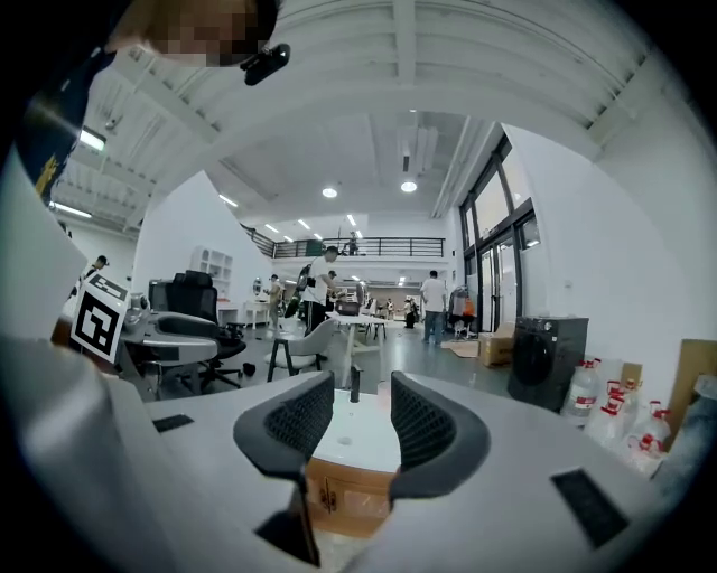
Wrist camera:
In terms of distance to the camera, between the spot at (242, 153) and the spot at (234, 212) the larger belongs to the spot at (234, 212).
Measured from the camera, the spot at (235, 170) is 4.79 meters away.
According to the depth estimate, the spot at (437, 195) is 6.08 meters from the camera.
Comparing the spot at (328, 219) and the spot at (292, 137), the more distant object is the spot at (328, 219).
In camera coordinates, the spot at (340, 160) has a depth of 4.89 meters.
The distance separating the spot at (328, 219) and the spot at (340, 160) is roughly 3.02 meters.
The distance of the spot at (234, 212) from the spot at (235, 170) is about 3.26 meters.
